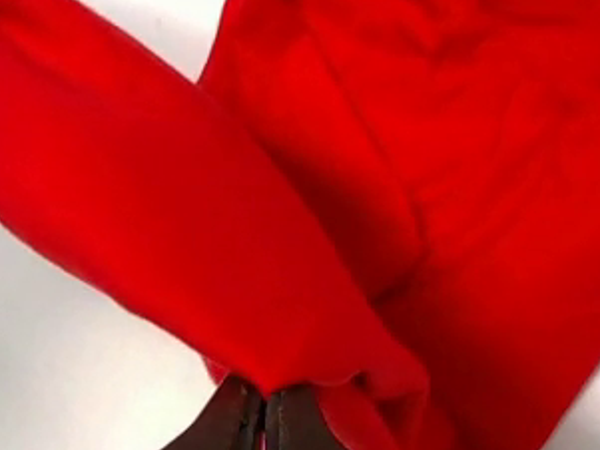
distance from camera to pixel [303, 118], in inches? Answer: That's 13.3 in.
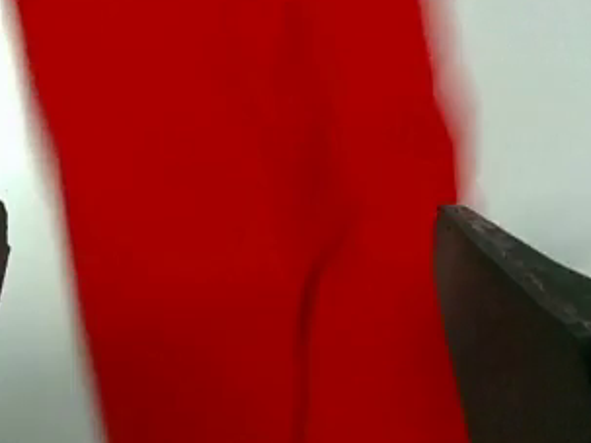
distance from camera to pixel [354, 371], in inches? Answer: That's 15.0 in.
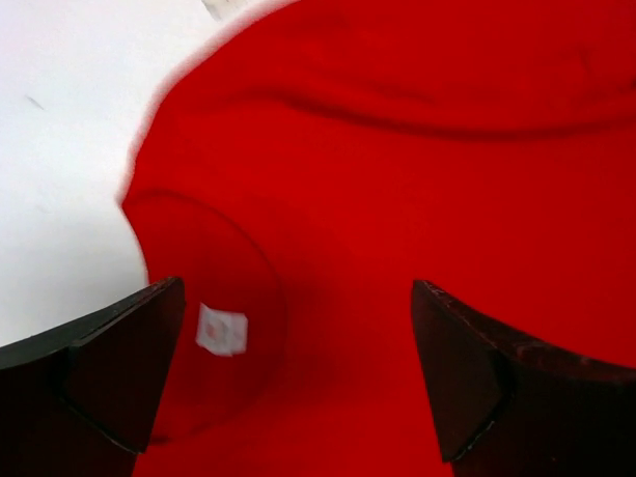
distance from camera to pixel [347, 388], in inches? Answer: That's 10.0 in.
